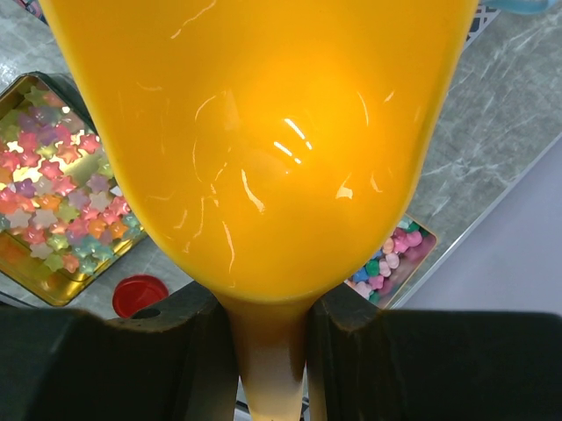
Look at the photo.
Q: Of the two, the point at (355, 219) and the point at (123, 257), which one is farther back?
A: point at (123, 257)
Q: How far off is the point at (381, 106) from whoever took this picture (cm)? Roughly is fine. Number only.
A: 6
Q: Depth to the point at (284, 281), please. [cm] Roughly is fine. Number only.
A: 7
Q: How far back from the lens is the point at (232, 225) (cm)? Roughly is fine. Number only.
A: 7
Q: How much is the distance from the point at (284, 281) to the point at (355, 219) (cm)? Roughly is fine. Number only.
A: 2
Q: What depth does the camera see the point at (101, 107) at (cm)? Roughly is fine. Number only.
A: 6
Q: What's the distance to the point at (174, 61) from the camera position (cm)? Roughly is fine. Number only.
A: 6
